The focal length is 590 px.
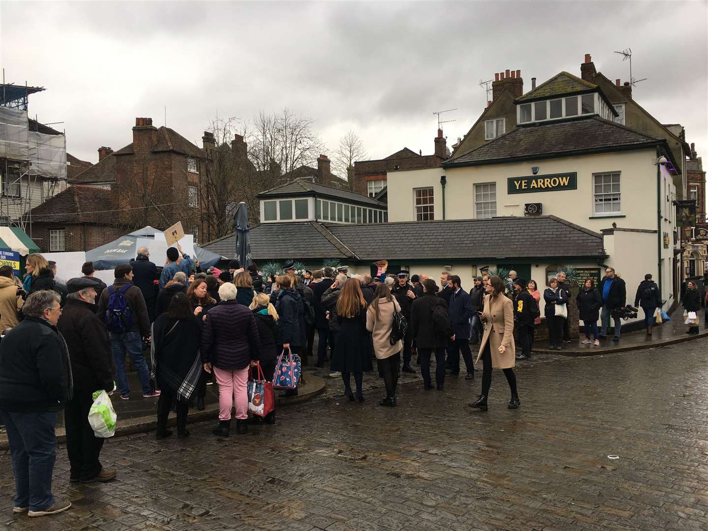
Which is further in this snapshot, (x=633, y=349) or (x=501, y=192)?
(x=501, y=192)

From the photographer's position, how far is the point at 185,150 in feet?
148

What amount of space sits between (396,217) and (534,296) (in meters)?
16.0

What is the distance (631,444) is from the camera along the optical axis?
22.9ft

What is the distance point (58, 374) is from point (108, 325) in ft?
12.1

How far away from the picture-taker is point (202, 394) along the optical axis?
8.77m

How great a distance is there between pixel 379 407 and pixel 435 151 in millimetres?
41415

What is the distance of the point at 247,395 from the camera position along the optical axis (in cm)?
783

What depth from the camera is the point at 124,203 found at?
140ft

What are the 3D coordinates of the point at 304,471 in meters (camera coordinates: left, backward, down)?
(0.52, -6.16, 2.14)

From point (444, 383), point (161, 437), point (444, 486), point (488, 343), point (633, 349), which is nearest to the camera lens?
point (444, 486)

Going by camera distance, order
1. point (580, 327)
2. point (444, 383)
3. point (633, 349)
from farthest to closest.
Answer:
point (580, 327), point (633, 349), point (444, 383)

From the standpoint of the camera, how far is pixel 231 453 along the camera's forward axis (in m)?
6.81

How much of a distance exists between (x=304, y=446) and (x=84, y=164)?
64646mm

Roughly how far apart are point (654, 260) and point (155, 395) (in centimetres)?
1936

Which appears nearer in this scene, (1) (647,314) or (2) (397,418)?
(2) (397,418)

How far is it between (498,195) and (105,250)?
694 inches

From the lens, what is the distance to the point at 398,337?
30.6 ft

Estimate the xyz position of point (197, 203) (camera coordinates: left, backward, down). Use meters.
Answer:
(11.81, -44.78, -4.67)

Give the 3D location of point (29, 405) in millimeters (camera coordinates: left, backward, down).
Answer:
(2729, -4984, 1182)

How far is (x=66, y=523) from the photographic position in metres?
4.96

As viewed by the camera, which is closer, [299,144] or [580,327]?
[580,327]

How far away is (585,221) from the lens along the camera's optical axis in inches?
976
